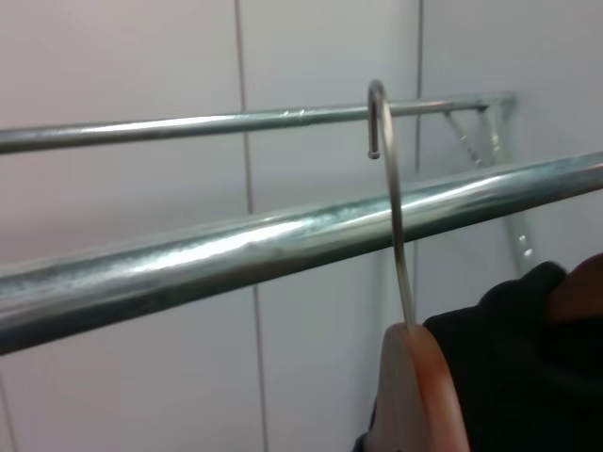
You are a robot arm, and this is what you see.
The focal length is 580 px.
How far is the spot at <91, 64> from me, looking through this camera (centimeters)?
74.1 cm.
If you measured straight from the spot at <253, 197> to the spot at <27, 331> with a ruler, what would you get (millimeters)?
759 mm.
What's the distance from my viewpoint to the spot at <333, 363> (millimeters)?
1110 mm.
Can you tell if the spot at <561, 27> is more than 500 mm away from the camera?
Yes.
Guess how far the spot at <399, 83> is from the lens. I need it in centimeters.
110.2 cm.
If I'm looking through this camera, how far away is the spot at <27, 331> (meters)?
0.172 m.
